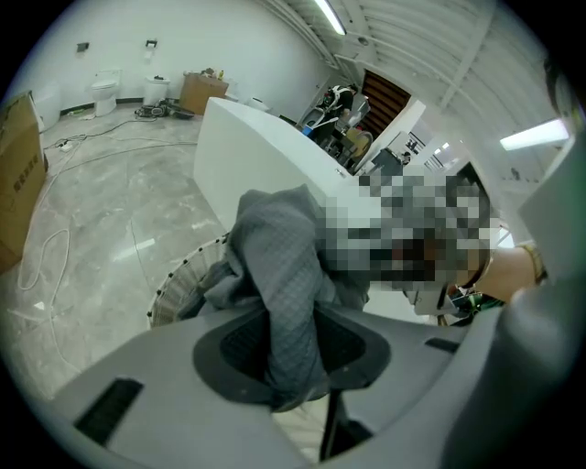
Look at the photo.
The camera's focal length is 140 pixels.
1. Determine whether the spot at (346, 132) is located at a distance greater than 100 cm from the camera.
yes
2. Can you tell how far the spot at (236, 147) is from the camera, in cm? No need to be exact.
49 cm from the camera.
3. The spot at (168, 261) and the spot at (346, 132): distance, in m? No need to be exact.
3.55 m
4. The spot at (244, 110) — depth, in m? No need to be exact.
That's 0.70 m.
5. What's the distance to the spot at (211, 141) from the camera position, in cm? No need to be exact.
Close to 58 cm.
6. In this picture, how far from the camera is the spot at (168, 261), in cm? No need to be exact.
I'd estimate 51 cm.
